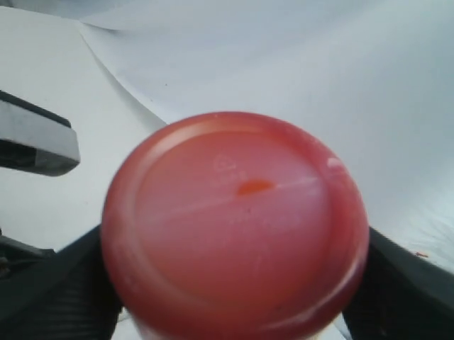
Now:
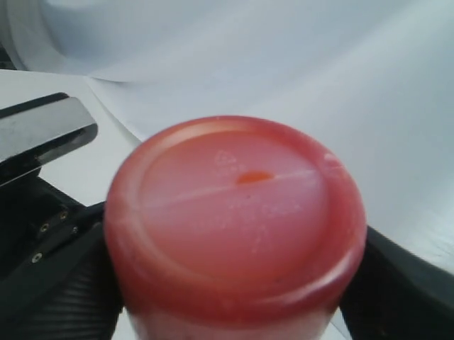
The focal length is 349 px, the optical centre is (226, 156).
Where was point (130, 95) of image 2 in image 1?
[124, 46]
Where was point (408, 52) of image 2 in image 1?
[431, 18]
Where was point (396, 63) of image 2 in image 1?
[417, 29]
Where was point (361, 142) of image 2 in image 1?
[368, 113]
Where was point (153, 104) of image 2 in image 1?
[148, 58]
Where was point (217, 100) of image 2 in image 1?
[217, 58]
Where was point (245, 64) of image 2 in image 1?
[251, 20]
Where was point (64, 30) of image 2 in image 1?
out of view
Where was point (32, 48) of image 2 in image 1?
out of view
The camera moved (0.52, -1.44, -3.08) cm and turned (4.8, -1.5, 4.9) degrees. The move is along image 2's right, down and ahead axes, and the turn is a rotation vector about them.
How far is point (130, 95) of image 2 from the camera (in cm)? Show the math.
Same point in image 1: (124, 46)
Lens distortion: small
Without the rotation = (124, 46) rotated by (-4.8, 1.5, -4.9) degrees = (128, 86)
Parallax in y = 86 - 95 = -9 px, too small to triangulate
Depth by eye ≈ 87.9 cm
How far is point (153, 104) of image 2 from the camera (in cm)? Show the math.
Same point in image 1: (148, 58)
Lens distortion: small
Without the rotation = (148, 58) rotated by (-4.8, 1.5, -4.9) degrees = (152, 96)
Parallax in y = 96 - 104 = -8 px, too small to triangulate
Depth by eye ≈ 82.2 cm
